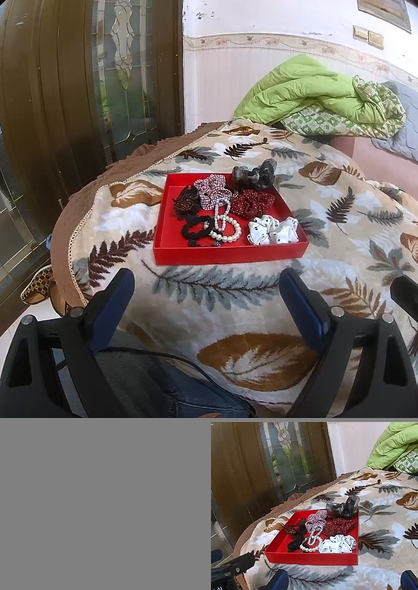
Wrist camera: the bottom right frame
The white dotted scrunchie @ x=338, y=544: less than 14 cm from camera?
no
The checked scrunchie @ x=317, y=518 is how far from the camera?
451 mm
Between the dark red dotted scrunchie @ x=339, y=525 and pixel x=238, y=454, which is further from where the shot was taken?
pixel x=238, y=454
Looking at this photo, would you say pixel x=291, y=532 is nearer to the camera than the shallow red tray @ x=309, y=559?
no
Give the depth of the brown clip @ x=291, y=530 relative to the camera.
431 mm
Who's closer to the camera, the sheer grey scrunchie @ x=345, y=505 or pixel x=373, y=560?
pixel x=373, y=560
